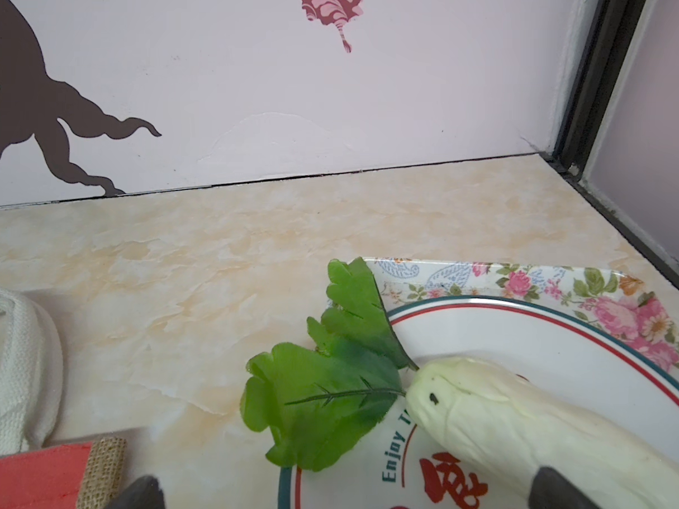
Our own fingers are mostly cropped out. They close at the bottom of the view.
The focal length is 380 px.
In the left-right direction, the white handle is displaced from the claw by twenty-one centimetres left.
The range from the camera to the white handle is twenty-four centimetres.
